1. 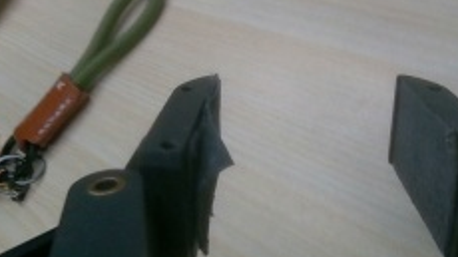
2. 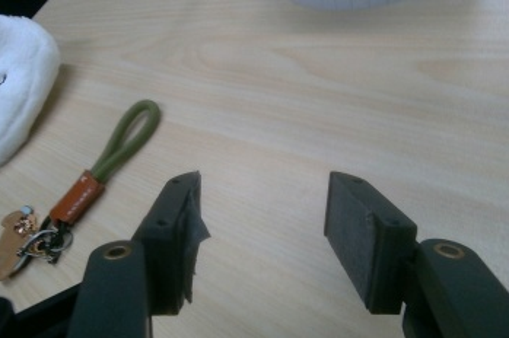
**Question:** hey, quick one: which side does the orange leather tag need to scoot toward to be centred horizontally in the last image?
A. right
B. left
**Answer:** A.

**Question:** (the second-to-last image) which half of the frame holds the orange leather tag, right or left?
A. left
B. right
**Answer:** A.

